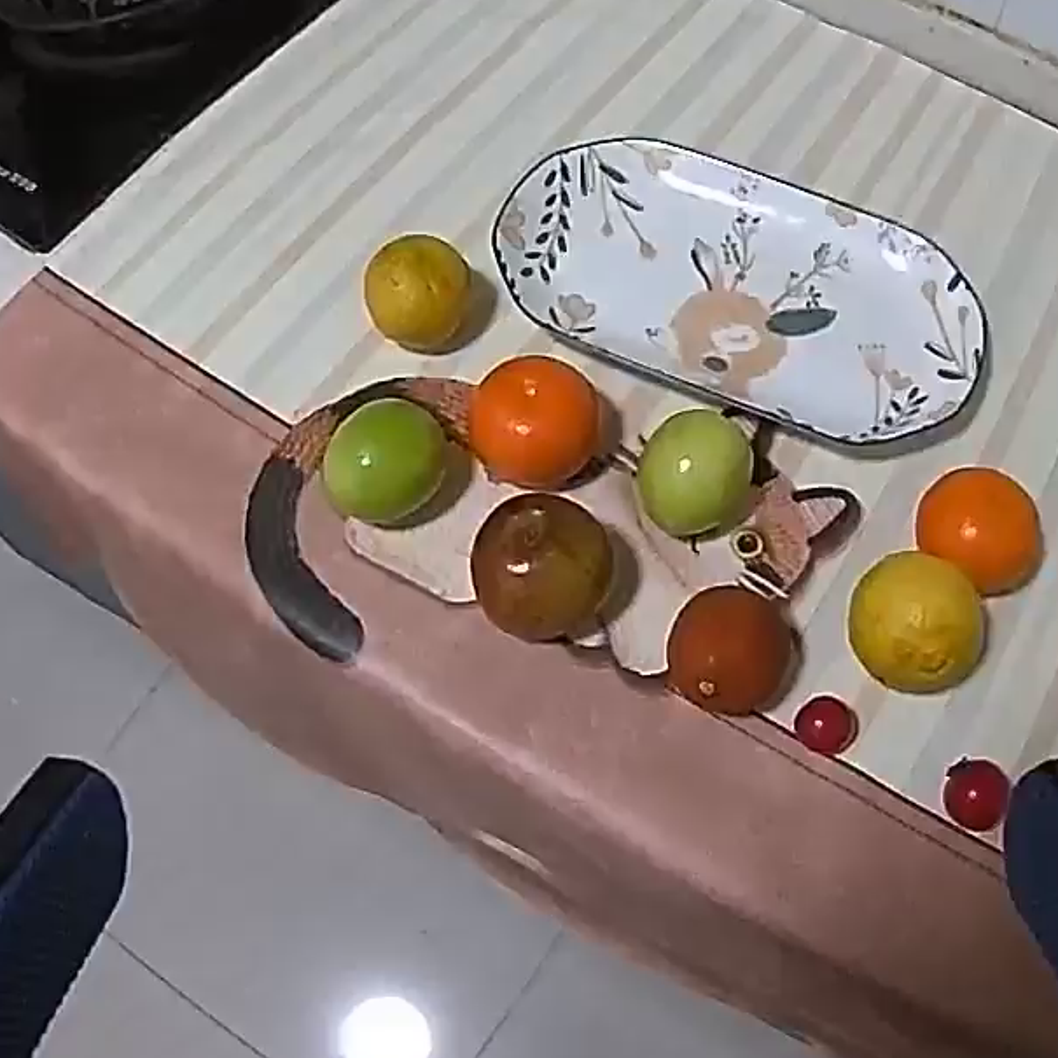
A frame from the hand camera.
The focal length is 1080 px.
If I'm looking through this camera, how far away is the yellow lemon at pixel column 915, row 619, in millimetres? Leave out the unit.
449
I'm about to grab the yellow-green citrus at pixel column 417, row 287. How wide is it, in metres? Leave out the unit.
0.058
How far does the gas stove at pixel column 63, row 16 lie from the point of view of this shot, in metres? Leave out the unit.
0.715
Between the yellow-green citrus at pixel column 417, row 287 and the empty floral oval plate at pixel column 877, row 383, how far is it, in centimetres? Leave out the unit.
25.0
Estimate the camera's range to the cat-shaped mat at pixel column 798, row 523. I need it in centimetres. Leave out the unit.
53.1
